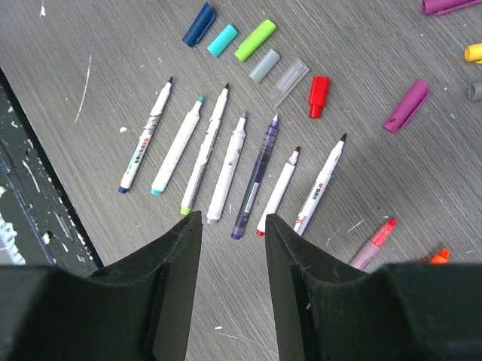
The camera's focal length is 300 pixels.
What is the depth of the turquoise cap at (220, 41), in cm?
26.5
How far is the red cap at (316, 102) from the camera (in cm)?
24.4
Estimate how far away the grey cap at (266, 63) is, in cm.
25.7
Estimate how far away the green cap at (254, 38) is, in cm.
25.2
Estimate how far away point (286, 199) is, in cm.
26.9
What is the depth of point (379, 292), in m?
0.04
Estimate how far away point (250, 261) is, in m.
0.28
